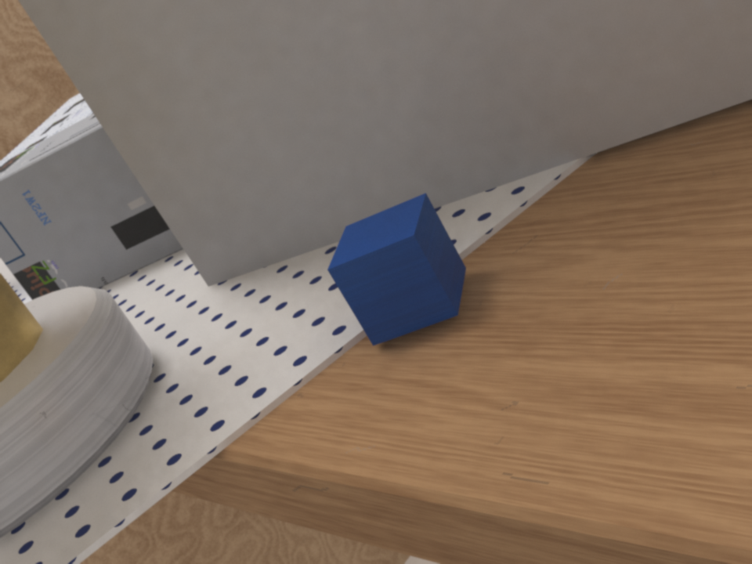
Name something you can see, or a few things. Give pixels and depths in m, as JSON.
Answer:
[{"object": "cube", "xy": [399, 270], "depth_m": 0.281}]

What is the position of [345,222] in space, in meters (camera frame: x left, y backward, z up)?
(0.012, -0.382, 0.024)

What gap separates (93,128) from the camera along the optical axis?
47.2 cm

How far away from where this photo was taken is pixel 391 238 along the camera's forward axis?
28.1 centimetres

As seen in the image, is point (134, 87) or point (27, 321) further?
point (134, 87)

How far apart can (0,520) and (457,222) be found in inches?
7.07

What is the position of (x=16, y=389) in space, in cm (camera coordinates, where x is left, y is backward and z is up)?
(11.5, -31.2, -3.4)

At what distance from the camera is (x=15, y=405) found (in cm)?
30.5

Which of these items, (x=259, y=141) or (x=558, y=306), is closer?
(x=558, y=306)

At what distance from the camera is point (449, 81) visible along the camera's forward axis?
1.108 ft

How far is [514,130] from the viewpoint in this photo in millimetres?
341

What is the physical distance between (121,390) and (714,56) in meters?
0.224

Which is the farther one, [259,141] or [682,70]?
[259,141]

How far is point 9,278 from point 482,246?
421 mm

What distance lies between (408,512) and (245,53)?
0.629ft

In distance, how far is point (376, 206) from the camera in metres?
0.374

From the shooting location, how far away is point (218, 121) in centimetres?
37.4

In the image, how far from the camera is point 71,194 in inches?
19.01
